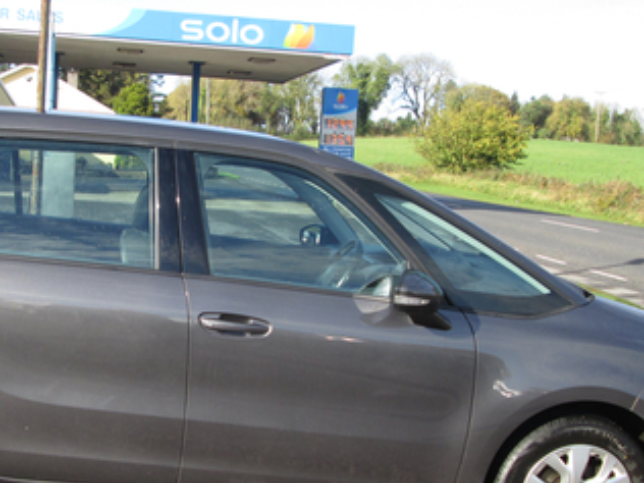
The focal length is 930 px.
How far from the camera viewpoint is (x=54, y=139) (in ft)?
12.3

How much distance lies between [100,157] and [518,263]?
185 cm

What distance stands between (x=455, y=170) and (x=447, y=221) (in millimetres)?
54832

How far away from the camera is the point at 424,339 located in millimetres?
3725

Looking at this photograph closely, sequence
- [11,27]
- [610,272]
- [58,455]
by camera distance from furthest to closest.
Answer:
[11,27] → [610,272] → [58,455]

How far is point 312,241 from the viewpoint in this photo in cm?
399

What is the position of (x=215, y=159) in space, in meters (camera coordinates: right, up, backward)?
(-0.45, 0.34, -3.86)

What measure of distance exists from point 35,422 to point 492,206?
34.7m

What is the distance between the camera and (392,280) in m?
3.79

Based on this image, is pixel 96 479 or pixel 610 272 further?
pixel 610 272

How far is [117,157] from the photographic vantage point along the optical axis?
3806 millimetres

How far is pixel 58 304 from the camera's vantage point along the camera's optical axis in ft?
11.4

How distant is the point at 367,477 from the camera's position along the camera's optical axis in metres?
3.73

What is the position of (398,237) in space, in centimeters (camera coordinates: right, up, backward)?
(31, 2, -395)

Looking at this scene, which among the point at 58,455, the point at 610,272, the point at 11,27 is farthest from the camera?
the point at 11,27

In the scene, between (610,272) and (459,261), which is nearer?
(459,261)

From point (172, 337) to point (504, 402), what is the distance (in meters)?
1.35

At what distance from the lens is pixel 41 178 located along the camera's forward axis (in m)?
3.76

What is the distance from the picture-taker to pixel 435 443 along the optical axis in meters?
3.75

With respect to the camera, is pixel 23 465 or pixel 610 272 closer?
pixel 23 465

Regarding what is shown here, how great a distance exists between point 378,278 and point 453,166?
55252 millimetres

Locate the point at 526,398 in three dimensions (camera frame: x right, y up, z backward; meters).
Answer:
(0.81, -0.63, -3.79)

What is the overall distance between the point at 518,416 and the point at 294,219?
1224 millimetres
